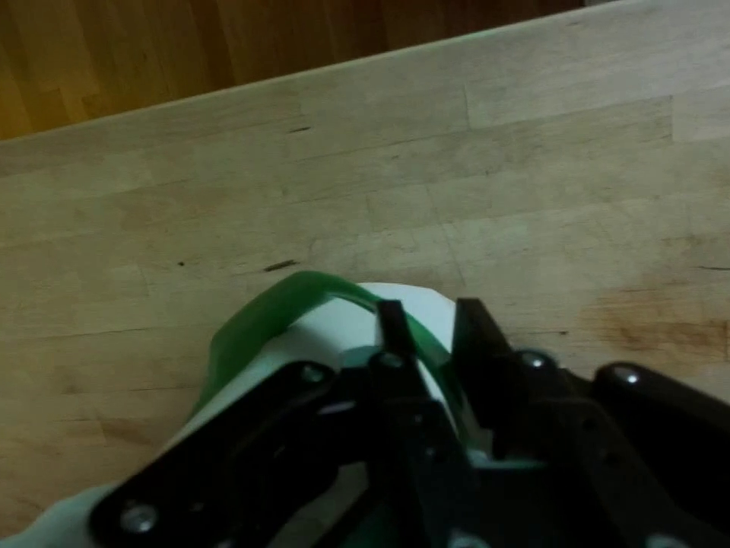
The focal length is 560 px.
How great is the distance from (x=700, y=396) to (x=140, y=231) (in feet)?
1.024

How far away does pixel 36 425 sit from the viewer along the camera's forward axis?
41.9 cm

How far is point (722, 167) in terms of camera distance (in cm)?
27.5

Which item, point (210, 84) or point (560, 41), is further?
point (210, 84)

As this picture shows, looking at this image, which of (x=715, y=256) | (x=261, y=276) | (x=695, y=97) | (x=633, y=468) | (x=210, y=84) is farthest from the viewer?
(x=210, y=84)

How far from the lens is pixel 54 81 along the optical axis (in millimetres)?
1308

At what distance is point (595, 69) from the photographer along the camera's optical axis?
27.0cm

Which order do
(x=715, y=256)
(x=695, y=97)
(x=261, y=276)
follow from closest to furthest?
(x=695, y=97) → (x=715, y=256) → (x=261, y=276)

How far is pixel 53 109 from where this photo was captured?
4.366 feet

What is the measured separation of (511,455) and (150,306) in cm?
29.6

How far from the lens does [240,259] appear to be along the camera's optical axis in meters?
0.337

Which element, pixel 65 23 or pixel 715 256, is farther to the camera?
pixel 65 23

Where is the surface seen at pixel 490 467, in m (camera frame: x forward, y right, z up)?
(0.098, 0.021, -0.033)

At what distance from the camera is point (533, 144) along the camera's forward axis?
28.6 cm

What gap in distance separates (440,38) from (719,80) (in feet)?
3.077

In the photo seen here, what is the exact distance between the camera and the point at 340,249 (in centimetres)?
32.3

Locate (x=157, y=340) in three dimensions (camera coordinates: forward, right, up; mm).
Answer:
(369, -141, -45)

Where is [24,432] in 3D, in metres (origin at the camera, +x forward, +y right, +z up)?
(0.424, -0.270, -0.126)

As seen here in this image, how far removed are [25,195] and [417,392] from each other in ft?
1.114

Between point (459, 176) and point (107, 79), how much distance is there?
125.5 centimetres

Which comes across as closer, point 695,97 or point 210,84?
point 695,97

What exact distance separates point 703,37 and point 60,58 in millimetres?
1412

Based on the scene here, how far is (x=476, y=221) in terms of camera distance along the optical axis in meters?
0.303
